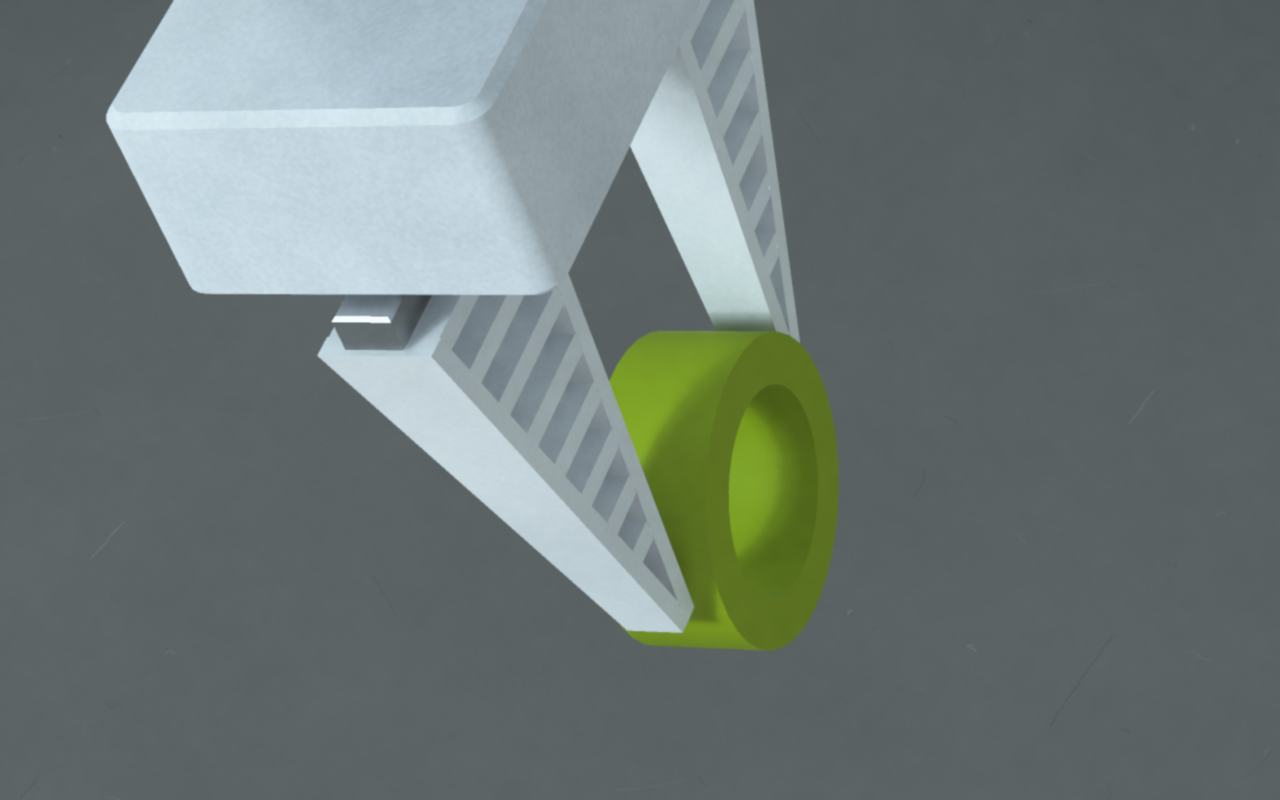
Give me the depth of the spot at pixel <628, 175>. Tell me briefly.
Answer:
That's 97.5 cm.
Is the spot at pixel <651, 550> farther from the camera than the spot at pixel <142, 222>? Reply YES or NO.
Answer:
NO
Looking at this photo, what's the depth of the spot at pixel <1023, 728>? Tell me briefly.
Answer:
Approximately 89.1 cm.
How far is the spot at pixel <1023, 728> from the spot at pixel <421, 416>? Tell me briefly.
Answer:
32.5 cm or so.
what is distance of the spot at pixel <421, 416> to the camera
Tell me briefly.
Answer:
I'd estimate 59.0 cm.
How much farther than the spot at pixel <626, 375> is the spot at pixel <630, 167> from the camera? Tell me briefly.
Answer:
It's 32.1 cm deeper.
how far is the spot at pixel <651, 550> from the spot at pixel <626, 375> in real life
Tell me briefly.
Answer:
They're about 3.1 cm apart.
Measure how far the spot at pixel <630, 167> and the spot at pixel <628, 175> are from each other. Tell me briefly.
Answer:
I get 0.2 cm.
